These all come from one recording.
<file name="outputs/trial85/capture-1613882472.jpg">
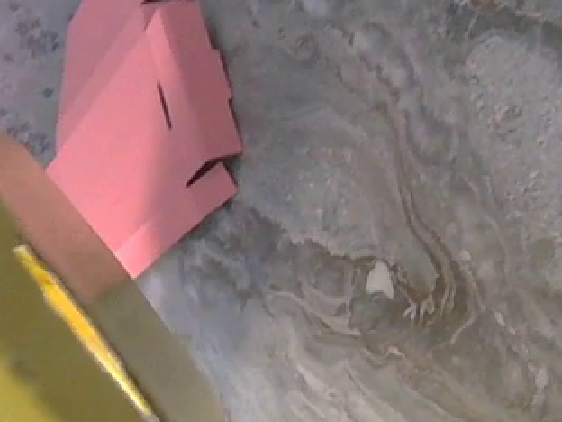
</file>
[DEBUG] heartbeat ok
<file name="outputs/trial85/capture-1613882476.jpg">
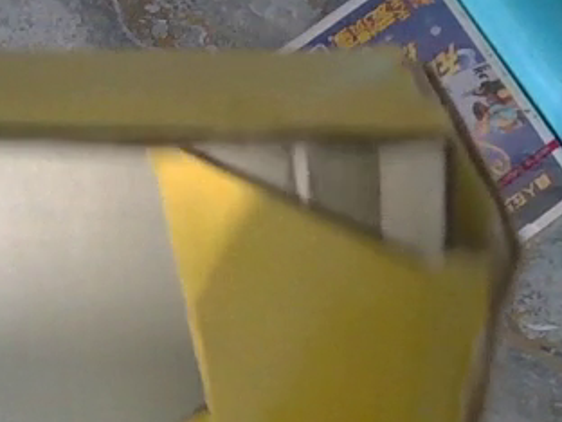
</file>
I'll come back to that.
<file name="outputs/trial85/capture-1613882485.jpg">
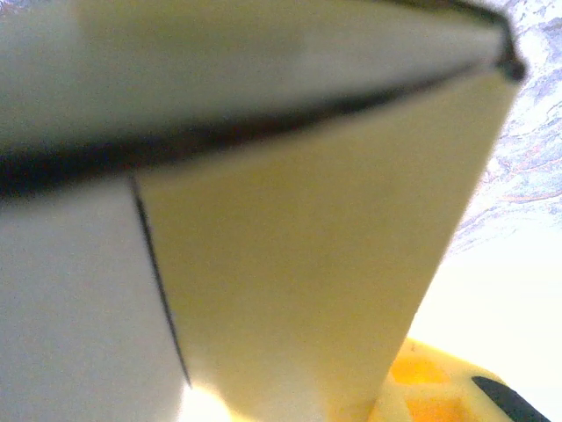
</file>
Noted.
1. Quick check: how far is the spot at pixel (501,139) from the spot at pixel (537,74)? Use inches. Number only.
1.1
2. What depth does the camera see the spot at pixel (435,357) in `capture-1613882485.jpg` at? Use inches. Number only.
2.8
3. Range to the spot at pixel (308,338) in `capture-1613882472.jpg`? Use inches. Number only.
16.0
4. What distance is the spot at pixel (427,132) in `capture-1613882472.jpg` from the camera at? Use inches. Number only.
13.6
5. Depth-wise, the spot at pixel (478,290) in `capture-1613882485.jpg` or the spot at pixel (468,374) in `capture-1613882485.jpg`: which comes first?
spot at pixel (468,374) in `capture-1613882485.jpg`
